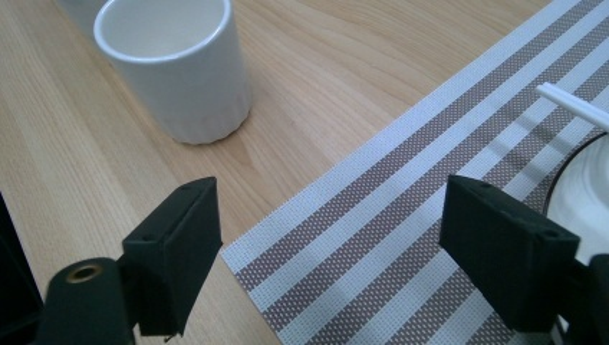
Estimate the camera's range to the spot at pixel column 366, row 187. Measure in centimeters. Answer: 17.6cm
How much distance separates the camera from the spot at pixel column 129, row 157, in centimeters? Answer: 18.9cm
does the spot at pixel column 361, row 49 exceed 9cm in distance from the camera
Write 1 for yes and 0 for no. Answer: 1
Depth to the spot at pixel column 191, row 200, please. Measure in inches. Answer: 3.2in
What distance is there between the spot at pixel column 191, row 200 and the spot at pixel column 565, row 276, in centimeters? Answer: 8.7cm
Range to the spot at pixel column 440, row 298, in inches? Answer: 5.8in
